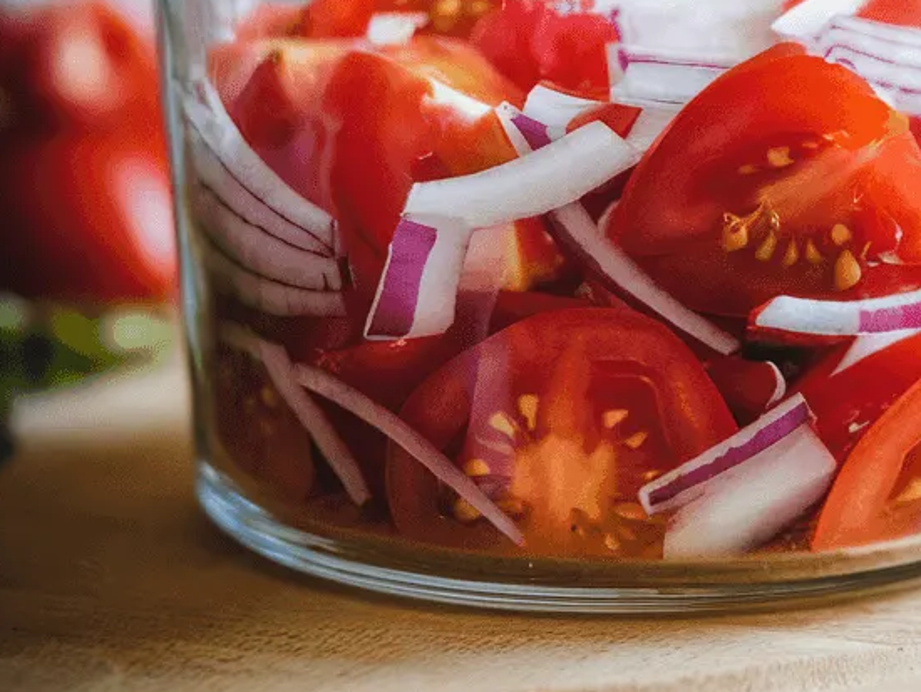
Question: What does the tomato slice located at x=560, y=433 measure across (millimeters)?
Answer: 39 mm

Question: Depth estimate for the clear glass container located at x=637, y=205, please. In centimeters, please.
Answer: 37 cm

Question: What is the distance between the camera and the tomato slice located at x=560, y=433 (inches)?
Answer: 15 in

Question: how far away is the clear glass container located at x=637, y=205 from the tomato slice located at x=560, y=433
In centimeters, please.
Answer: 3 cm

